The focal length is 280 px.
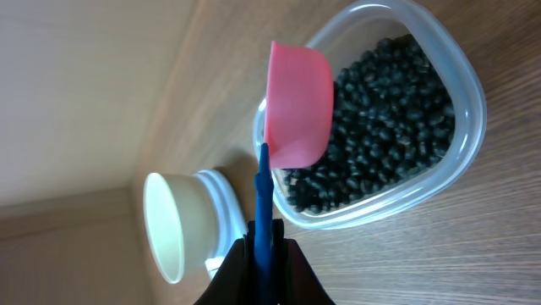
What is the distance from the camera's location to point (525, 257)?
0.546 feet

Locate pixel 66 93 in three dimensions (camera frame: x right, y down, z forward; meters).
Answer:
(-0.409, -0.118, 0.552)

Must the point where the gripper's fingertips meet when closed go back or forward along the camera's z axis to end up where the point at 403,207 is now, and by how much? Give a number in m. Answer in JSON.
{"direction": "forward", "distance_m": 0.060}

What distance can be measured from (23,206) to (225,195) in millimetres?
936

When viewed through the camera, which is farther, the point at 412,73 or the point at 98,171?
the point at 98,171

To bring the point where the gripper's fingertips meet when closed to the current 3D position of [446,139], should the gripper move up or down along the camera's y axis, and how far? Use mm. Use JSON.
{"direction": "up", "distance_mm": 42}

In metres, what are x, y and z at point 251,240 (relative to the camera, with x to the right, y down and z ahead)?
(-0.005, 0.029, 0.090)

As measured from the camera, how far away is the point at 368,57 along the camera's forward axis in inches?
7.66

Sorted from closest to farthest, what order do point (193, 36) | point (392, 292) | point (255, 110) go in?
1. point (392, 292)
2. point (255, 110)
3. point (193, 36)

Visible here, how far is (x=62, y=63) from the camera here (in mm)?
482

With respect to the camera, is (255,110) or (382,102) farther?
(255,110)

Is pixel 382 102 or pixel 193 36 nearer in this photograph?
pixel 382 102

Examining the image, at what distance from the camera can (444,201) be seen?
198 millimetres

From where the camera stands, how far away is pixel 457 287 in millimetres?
198

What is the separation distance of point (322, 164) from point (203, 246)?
0.240 metres

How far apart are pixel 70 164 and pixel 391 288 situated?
90.8 cm

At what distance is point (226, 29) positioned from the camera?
1.309 feet

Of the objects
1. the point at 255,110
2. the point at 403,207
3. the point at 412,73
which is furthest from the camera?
the point at 255,110

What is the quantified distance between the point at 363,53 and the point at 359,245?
0.173 meters

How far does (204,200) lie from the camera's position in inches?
15.57

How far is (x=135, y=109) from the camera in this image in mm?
680

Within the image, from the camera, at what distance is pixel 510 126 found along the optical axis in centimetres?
16.5

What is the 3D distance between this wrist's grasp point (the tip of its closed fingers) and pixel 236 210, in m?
0.319

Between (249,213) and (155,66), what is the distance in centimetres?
37.7

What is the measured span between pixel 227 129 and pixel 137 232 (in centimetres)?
85.7

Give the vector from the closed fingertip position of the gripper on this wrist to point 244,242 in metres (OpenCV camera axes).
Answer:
(-0.007, -0.006, -0.008)

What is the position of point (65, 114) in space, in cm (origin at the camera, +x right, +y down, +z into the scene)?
(-45.1, -8.3, 60.5)
